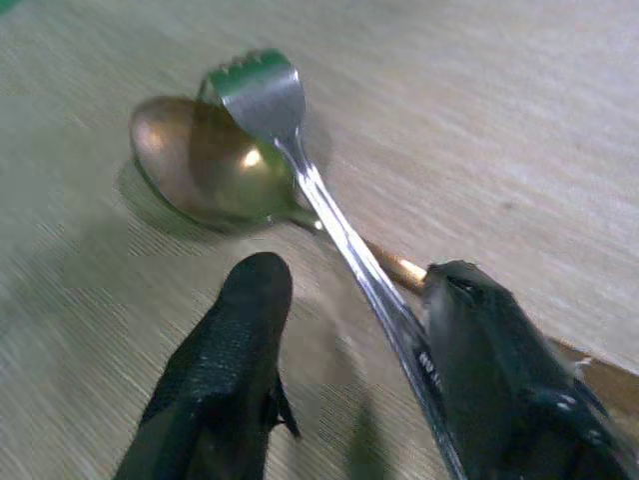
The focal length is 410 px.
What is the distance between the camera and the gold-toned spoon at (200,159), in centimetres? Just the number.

13.8

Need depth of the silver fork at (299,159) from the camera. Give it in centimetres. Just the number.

13.8

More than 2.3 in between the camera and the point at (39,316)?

yes

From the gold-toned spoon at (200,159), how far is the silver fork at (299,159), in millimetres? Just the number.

34

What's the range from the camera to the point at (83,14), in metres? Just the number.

0.205

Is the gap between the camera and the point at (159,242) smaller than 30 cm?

yes

